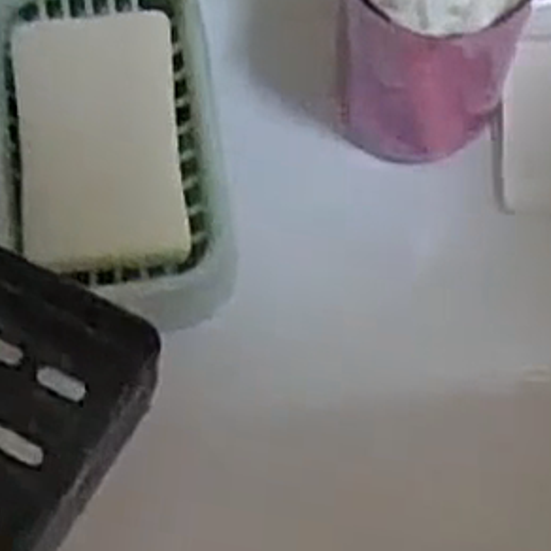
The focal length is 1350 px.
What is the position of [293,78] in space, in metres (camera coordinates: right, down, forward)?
(0.008, -0.085, 0.581)

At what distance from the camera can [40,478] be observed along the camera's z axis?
0.336 meters

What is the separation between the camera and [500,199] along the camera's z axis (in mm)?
524

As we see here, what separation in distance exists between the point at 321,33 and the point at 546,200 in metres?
0.117

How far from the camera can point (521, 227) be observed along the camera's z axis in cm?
52.4

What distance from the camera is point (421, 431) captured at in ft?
1.658

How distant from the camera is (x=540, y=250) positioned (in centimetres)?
52.4

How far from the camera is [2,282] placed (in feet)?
1.177

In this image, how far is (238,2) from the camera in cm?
56.9

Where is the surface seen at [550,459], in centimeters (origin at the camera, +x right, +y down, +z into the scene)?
(10.0, 6.7, 50.2)

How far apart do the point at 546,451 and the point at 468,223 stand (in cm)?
9.1

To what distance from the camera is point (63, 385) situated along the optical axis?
0.348 m

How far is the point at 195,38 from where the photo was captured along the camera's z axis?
52.5 cm

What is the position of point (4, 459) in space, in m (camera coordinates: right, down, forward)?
(-0.069, 0.047, 0.338)
